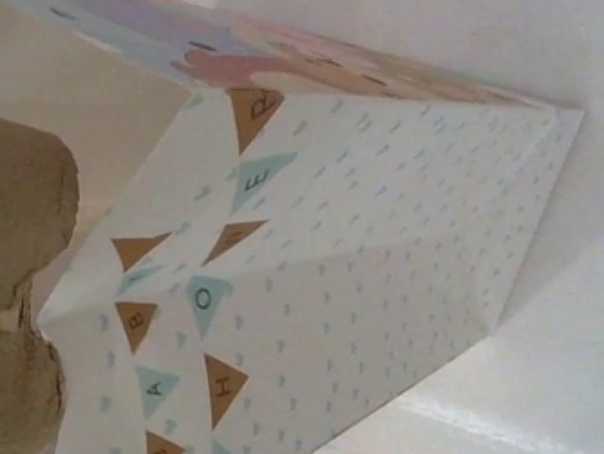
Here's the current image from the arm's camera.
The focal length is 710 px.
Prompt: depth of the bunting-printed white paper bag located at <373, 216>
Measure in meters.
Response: 0.195 meters

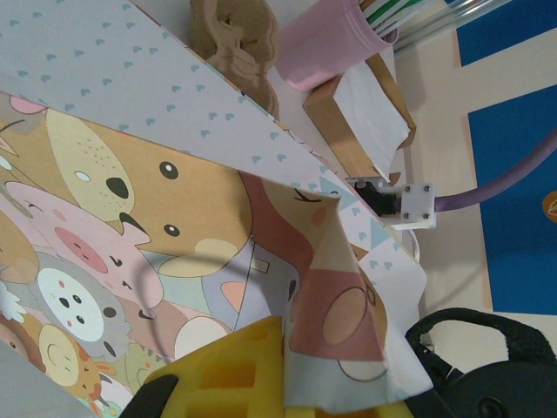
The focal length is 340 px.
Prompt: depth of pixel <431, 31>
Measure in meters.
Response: 0.809 meters

